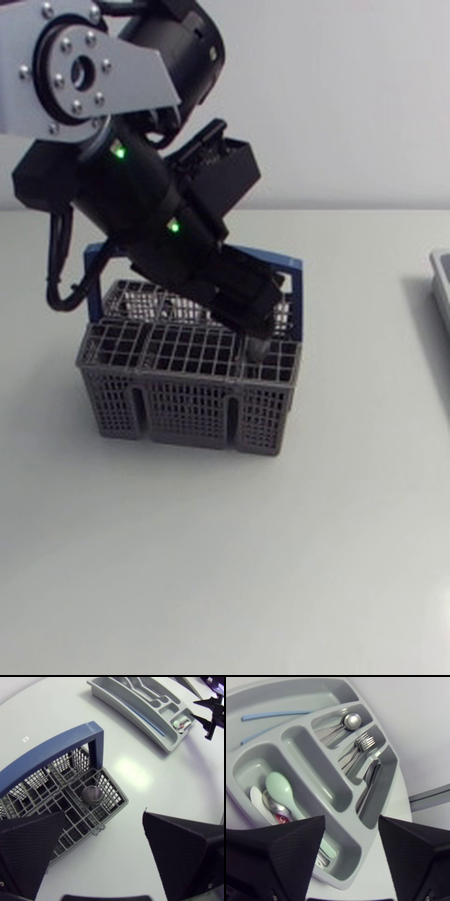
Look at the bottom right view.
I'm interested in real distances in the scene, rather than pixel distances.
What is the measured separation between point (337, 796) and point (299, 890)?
0.150 meters

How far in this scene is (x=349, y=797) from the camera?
0.196m

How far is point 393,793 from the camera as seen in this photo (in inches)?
16.18

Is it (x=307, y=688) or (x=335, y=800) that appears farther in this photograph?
(x=307, y=688)

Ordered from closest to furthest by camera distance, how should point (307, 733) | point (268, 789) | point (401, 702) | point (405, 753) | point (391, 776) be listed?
1. point (268, 789)
2. point (307, 733)
3. point (391, 776)
4. point (401, 702)
5. point (405, 753)

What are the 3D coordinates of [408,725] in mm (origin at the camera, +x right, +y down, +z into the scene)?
(314, -288, 534)

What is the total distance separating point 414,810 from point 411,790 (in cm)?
29.2

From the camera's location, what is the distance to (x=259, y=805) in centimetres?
13.6

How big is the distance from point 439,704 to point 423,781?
43.4cm

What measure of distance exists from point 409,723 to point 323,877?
64.7 cm

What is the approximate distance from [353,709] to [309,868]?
343mm

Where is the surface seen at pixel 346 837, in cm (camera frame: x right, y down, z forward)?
(1.0, 6.5, 18.1)

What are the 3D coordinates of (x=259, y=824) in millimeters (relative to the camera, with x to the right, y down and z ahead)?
(-72, 32, 113)

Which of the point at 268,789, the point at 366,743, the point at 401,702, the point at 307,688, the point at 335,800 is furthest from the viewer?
the point at 401,702

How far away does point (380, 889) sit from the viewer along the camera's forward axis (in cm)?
23.8

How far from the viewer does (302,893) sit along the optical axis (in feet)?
0.231

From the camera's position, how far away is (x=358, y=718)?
1.079 ft

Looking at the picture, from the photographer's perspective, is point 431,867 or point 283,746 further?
point 283,746

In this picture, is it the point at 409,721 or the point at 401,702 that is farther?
the point at 409,721

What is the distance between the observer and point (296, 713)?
0.718 feet

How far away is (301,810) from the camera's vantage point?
0.175 metres

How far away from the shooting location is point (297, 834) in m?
0.067

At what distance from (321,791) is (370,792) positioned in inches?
5.16
